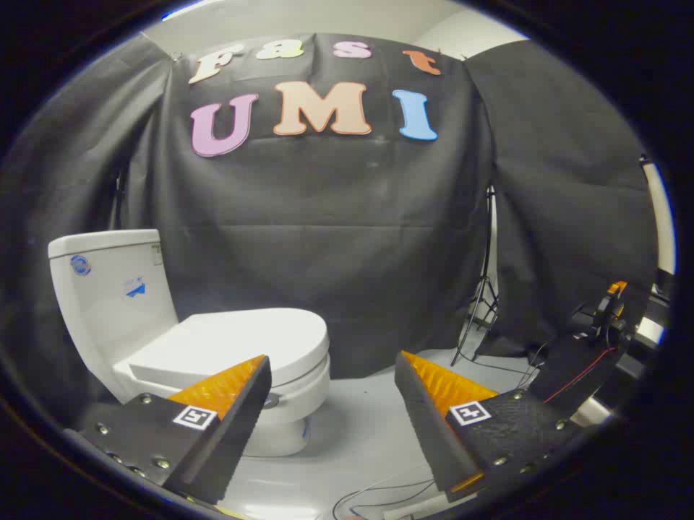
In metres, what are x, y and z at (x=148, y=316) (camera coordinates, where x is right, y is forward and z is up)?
(-0.506, 0.432, -0.161)

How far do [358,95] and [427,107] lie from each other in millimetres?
300

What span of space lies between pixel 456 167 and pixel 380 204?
14.31 inches

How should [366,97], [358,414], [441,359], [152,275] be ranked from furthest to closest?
[441,359], [366,97], [358,414], [152,275]

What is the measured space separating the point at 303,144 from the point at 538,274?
3.628 feet

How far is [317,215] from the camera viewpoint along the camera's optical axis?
804mm

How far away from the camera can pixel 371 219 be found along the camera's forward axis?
2.689 ft

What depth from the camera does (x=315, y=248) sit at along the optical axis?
81.5cm

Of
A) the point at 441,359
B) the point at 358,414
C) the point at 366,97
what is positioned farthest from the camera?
the point at 441,359

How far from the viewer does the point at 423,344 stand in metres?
0.983

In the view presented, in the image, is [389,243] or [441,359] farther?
[441,359]

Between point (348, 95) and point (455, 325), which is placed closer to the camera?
point (348, 95)

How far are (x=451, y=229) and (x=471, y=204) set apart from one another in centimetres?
16.1

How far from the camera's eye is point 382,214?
0.820 m

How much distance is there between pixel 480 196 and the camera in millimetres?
849

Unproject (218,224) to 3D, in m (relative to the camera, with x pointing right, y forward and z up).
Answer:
(-0.466, 0.769, 0.152)

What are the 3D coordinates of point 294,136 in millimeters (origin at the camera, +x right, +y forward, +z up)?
(-187, 755, 528)

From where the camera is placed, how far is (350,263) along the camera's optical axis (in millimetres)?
824

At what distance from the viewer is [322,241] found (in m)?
0.814

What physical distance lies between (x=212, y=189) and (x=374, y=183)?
1.978ft

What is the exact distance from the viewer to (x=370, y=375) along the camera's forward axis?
91.8 centimetres

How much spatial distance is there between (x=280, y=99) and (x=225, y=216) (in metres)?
0.592

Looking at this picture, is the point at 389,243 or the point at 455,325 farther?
the point at 455,325
